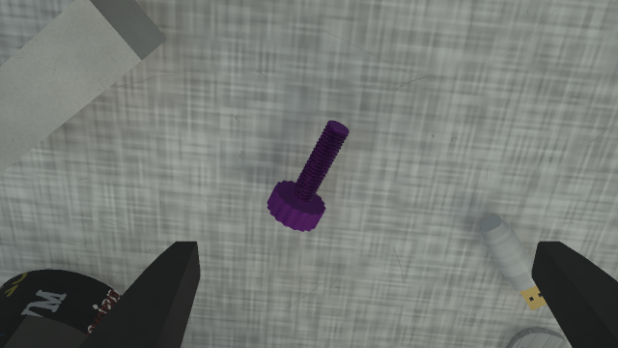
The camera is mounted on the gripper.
Which is nearer the fingertip pads, the plug or the block?
A) the block
B) the plug
B)
Tell me how much farther the gripper must advance to line up with point 49,8. Give it in m. No need to be exact.
0.04 metres
What is the fingertip distance to the bolt?
A) 0.02 metres
B) 0.03 metres
C) 0.10 metres
D) 0.06 metres
B)
What's the camera depth reading for point 502,231?
A) 0.19 metres
B) 0.12 metres
C) 0.08 metres
A)
how far forward along the gripper's axis is point 181,205 relative to the finger tips
A) 0.03 metres
B) 0.04 metres
B)
How should the TCP move vertically in its camera image, up or down, to point straight at point 49,8?
A) down
B) up
B)
Estimate the left/right move needed to align the gripper with point 49,8.
A) left 0.10 metres
B) right 0.10 metres
A)
